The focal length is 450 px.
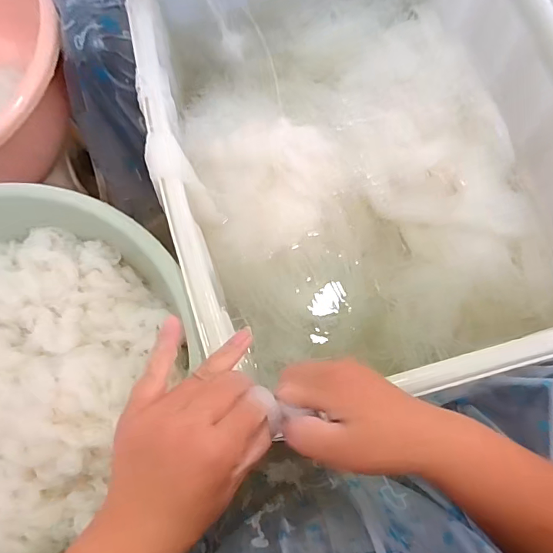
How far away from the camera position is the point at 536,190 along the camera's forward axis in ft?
2.042

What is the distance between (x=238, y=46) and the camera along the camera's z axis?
73.6 centimetres

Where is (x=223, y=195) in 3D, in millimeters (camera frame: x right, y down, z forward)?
(-72, -103, 636)

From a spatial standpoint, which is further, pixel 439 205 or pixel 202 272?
pixel 439 205

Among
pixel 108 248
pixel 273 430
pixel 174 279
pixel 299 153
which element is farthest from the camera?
pixel 299 153

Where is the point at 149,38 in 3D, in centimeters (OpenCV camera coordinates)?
(-15.4, -28.2, 60.1)

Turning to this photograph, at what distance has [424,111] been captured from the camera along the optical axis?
702 mm

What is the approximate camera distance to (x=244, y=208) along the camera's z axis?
62.8cm

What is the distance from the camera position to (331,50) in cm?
74.7

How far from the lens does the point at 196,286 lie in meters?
0.481

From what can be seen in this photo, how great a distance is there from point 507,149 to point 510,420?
0.411 m

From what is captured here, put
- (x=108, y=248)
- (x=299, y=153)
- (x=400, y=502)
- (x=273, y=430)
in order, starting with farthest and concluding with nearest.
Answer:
(x=299, y=153)
(x=108, y=248)
(x=400, y=502)
(x=273, y=430)

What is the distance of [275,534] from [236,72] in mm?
658

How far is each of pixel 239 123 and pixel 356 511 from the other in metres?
0.530

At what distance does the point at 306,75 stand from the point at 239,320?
402 millimetres

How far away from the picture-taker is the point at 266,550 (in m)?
0.404

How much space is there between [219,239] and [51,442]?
0.319 metres

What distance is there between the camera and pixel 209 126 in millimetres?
677

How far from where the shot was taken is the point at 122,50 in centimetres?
65.2

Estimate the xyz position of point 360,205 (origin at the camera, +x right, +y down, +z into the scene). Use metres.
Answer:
(0.118, -0.093, 0.649)

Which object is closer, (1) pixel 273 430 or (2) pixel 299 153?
(1) pixel 273 430

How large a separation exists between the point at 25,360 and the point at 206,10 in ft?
1.767

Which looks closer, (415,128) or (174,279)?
(174,279)
